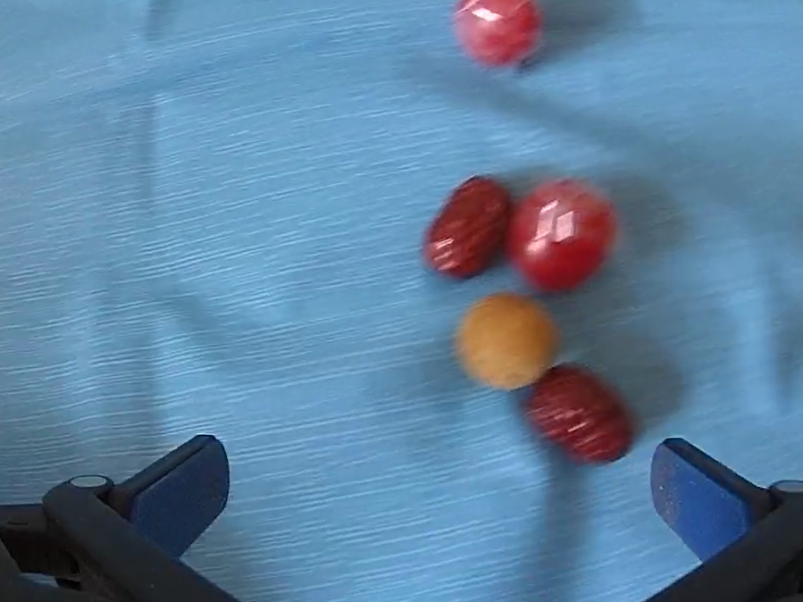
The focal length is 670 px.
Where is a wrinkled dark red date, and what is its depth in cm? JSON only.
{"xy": [464, 237], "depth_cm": 19.1}
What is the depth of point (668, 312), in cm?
20.0
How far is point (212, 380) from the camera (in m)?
0.19
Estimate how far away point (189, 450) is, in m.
0.12
